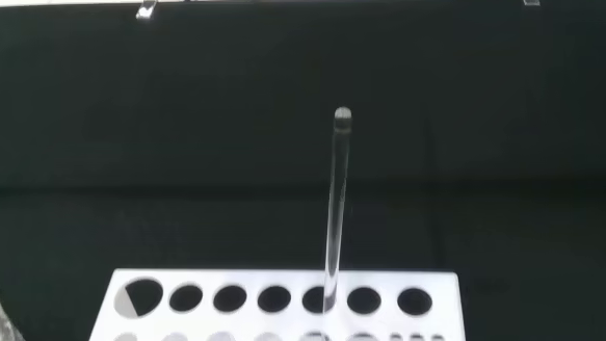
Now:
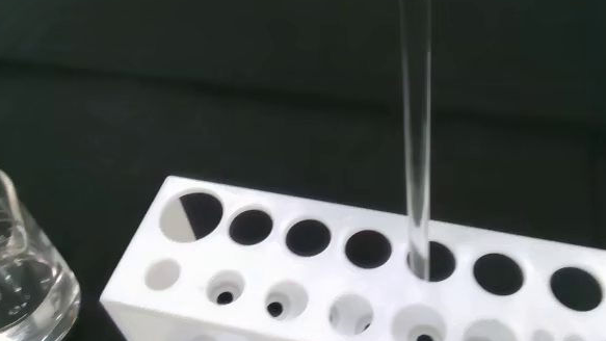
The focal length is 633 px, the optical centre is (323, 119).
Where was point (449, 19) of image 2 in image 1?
[317, 108]
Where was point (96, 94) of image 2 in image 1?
[27, 209]
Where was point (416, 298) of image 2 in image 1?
[311, 328]
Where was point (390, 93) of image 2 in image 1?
[278, 174]
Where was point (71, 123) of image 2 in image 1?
[9, 237]
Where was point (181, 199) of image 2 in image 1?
[127, 285]
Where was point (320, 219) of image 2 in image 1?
[238, 284]
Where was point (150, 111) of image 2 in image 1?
[78, 217]
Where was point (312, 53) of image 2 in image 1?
[211, 149]
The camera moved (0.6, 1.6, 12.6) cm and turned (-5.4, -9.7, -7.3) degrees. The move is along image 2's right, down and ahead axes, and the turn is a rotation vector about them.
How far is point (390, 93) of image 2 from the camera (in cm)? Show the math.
Same point in image 1: (278, 174)
Lens distortion: small
Corrected for the turn = (278, 174) rotated by (5.4, 9.7, 7.3) degrees = (382, 115)
Shift in y = 115 − 93 = 22 px
Pixels from centre = 115 − 119 = -4 px
Depth = (focal length × move down − pixels from centre × move ahead) / shift = (633 × 1.6 − (-4) × 12.6) / 22 = (1012.8 − (-50.4)) / 22 = 1063.2 / 22 = 48.3 cm
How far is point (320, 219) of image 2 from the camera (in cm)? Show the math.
Same point in image 1: (238, 284)
Lens distortion: small
Corrected for the turn = (238, 284) rotated by (5.4, 9.7, 7.3) degrees = (330, 215)
Shift in x = 330 − 320 = 10 px
Pixels from centre = 330 − 323 = 7 px
Depth = (focal length × move right − pixels from centre × move ahead) / shift = (633 × 0.6 − 7 × 12.6) / 10 = (379.8 − 88.2) / 10 = 291.6 / 10 = 29.2 cm
